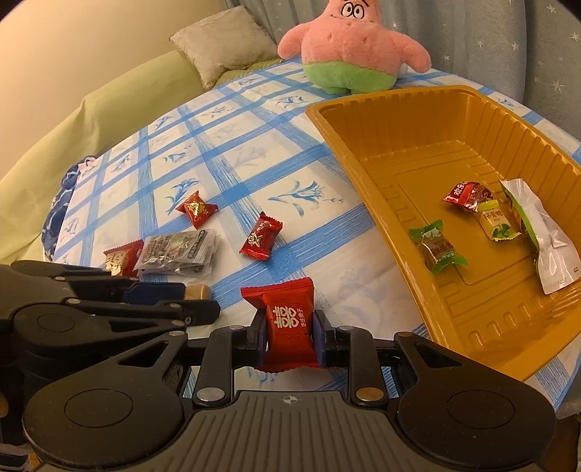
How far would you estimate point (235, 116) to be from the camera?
1.467 ft

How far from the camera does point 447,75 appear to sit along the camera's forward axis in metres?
0.434

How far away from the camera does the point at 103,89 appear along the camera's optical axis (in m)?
0.978

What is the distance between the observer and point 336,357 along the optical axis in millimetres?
96

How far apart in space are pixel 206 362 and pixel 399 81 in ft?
1.821

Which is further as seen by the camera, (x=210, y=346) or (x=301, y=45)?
(x=301, y=45)

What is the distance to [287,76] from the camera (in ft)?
1.774

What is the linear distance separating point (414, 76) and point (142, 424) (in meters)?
0.633

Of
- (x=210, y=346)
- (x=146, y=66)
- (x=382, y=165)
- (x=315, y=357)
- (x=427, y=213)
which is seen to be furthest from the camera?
(x=146, y=66)

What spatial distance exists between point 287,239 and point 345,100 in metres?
0.154

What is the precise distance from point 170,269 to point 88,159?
125.6 cm

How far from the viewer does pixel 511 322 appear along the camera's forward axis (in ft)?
0.456

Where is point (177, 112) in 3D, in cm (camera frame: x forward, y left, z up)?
(56.4, 27.5, 34.1)

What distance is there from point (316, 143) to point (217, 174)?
0.434ft

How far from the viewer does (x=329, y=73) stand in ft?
1.183

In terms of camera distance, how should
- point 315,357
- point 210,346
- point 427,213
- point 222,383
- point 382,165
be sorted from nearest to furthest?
point 222,383, point 210,346, point 315,357, point 427,213, point 382,165

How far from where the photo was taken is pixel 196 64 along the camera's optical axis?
1.028 m

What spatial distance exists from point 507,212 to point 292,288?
21.4 centimetres

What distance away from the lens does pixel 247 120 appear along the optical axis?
1.380ft

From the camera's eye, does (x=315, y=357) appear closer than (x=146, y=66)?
Yes

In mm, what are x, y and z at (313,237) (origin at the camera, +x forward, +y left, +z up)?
(232, -21, 11)

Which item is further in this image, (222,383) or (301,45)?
(301,45)

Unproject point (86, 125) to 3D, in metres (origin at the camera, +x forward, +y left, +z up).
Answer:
(0.995, 1.049, 0.649)
